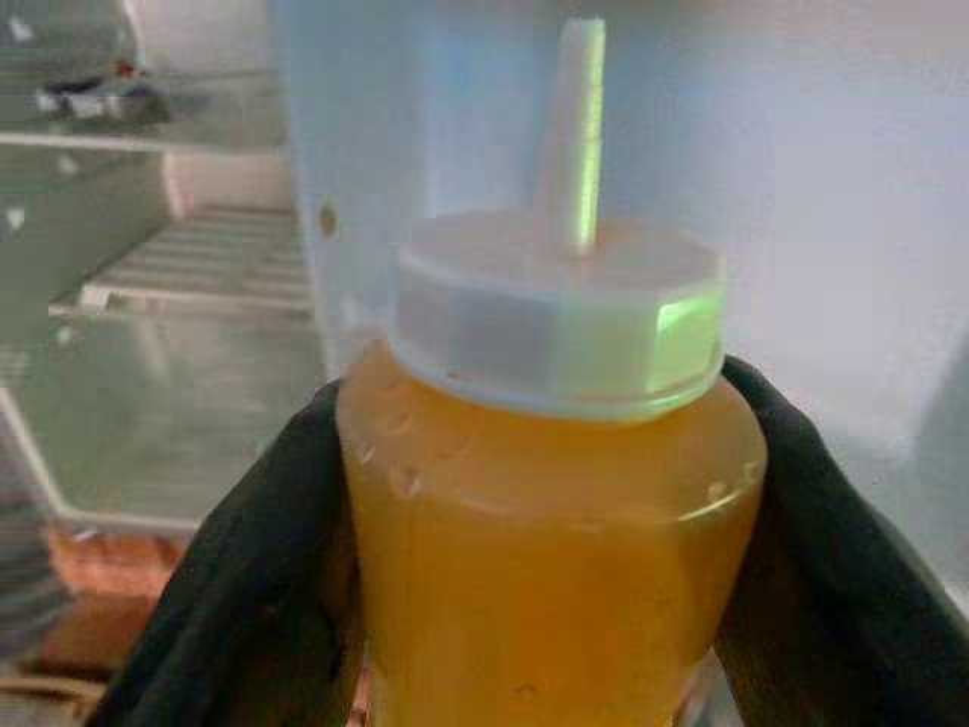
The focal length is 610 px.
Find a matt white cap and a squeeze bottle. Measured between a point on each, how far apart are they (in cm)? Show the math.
Matt white cap: at (550, 311), depth ≈ 5.5 cm
Squeeze bottle: at (517, 402), depth ≈ 5.9 cm
Gap in the image plane ≈ 0.9 cm
Depth gap = 5.9 - 5.5 = 0.4 cm
Straight-line distance = sqrt(gap in the image plane^2 + depth gap^2) = sqrt(0.9^2 + 0.4^2) = 1.0 cm
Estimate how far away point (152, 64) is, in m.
0.715
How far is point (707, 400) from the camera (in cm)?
6.8
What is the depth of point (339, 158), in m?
0.301
